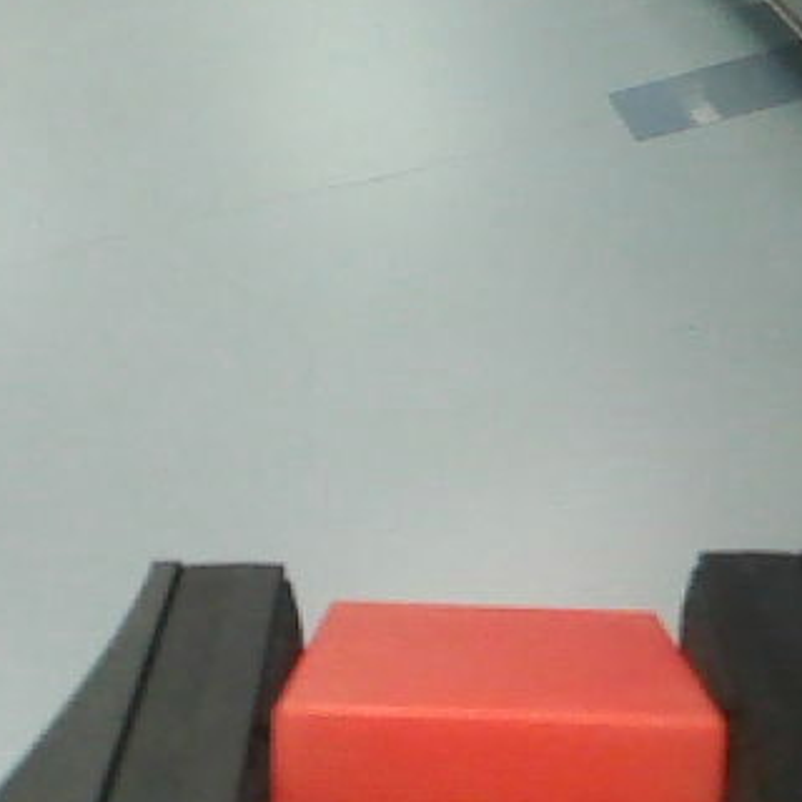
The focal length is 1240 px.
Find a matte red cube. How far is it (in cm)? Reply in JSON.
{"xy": [497, 775], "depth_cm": 10.1}
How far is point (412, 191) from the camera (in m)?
1.742
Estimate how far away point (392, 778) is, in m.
0.084
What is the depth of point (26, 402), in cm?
151.9
